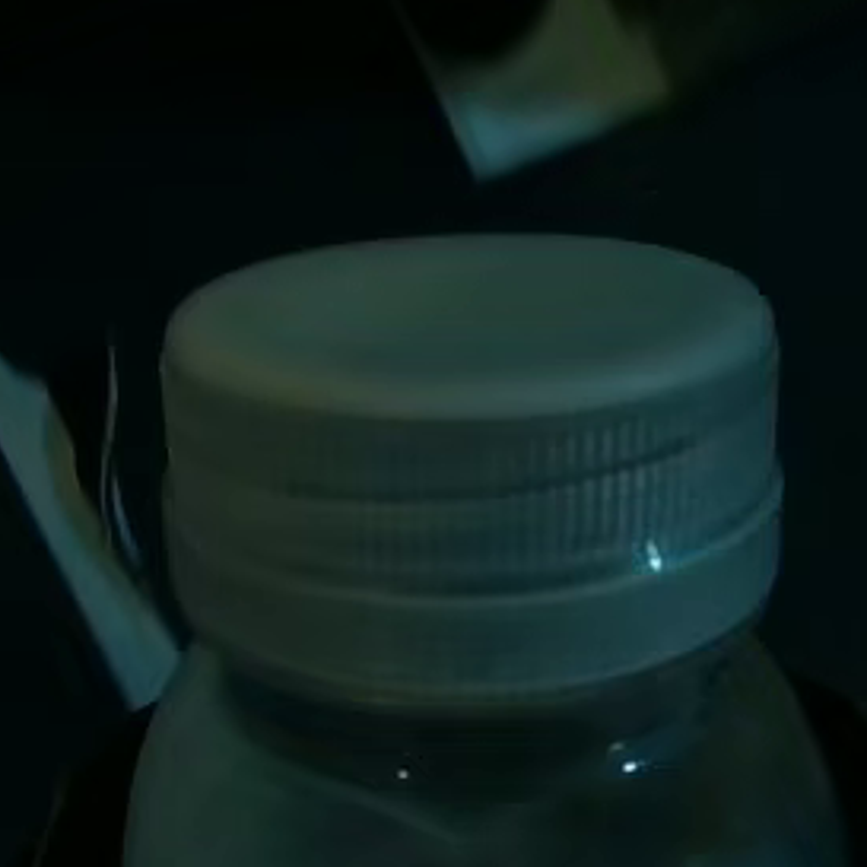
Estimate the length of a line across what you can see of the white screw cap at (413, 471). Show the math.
Real size ≈ 3.6 cm
Opposite edges: (165, 478), (778, 463)
Size in the image = √((778 − 165)² + (478 − 463)²) = 613 px
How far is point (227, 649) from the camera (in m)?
0.070
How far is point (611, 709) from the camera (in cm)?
6.7
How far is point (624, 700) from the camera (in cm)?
6.7
